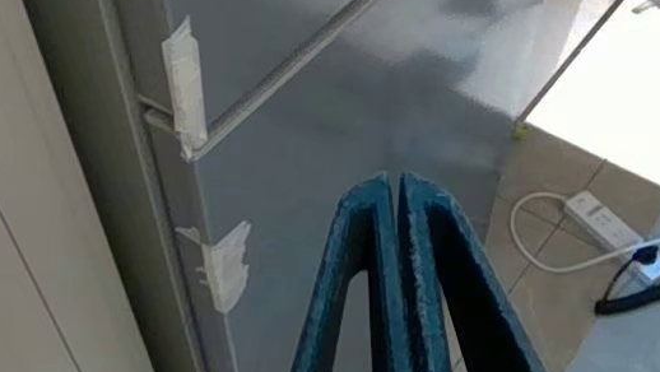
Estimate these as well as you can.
extra camera distance the spot at <607, 65> compared to the spot at <222, 303> - 1100mm
the spot at <595, 278> → the spot at <222, 303> length - 910mm
the spot at <36, 108> distance from lens - 488mm
range to the spot at <108, 222> - 608mm
